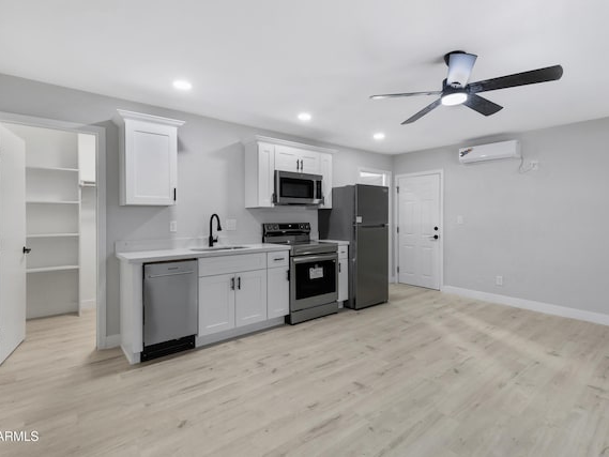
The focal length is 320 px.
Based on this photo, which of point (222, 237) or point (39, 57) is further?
point (222, 237)

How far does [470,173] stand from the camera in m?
5.02

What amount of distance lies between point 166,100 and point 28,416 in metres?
2.79

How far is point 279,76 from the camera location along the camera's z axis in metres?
2.75

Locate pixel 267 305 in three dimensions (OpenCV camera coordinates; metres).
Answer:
(-0.41, 0.85, 3.55)

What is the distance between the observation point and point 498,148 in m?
4.50

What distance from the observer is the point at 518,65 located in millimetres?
2512

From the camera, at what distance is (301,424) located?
1.98 metres

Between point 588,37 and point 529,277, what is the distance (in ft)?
10.6

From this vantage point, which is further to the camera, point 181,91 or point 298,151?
point 298,151

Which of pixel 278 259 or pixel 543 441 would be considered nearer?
pixel 543 441

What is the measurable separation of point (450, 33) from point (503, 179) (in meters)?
3.25

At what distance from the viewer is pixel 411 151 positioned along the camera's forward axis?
5778mm

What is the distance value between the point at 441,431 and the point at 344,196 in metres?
3.07

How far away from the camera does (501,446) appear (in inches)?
69.9

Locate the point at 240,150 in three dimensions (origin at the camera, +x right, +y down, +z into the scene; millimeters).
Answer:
(-804, -980, 4032)

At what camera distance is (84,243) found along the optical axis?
427 centimetres

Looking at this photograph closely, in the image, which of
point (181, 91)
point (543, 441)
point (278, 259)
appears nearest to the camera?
point (543, 441)

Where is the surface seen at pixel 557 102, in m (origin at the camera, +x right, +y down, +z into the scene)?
(2.59, -1.30, 3.30)

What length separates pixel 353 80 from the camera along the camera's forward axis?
282 centimetres

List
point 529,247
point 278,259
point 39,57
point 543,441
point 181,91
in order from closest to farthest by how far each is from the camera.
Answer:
point 543,441, point 39,57, point 181,91, point 278,259, point 529,247

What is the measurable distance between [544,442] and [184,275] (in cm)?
282

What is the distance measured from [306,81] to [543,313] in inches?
165
